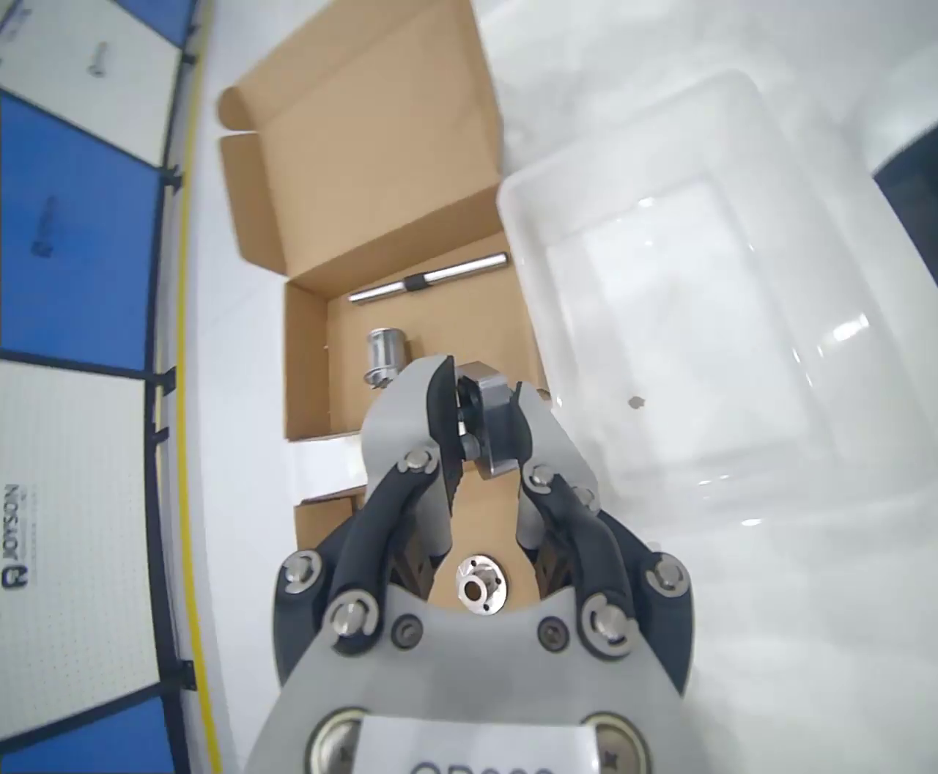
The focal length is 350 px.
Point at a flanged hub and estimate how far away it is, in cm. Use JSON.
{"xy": [479, 583], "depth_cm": 33.1}
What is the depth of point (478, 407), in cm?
13.0
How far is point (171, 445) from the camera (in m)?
1.169
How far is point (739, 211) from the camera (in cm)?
28.9
